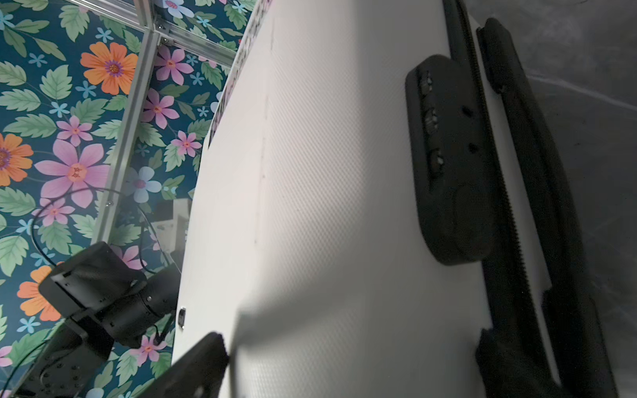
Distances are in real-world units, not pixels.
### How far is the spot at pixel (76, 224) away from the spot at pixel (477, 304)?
88.8 cm

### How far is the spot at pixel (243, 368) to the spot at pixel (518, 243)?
11.3 cm

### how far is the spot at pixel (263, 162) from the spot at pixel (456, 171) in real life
7.0 cm

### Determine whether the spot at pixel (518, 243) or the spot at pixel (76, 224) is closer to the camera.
The spot at pixel (518, 243)

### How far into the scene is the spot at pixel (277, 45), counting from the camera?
11.2 cm

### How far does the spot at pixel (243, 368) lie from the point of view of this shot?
9.3 cm

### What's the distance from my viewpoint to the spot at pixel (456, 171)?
8.6 cm

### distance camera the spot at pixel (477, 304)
9.0 cm

